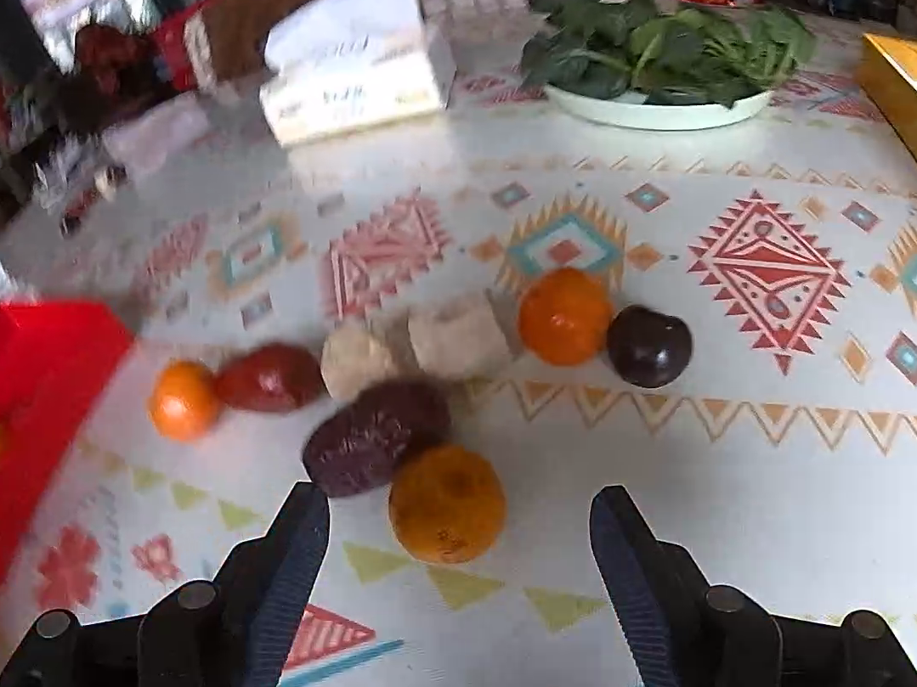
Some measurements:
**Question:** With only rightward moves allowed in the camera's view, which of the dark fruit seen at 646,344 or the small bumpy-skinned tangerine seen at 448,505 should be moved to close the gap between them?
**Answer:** the small bumpy-skinned tangerine

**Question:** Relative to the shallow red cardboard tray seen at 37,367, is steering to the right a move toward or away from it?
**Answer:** away from

